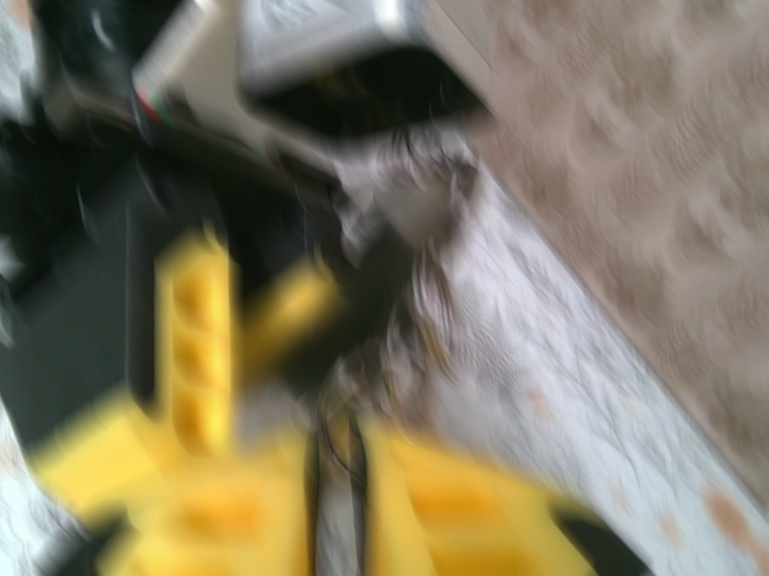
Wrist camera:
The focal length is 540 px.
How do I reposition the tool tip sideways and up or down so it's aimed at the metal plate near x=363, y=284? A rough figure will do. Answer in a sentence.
Move 1 centimetre to the right and 1 centimetre up.
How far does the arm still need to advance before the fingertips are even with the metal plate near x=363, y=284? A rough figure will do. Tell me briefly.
About 4 centimetres along the axis.
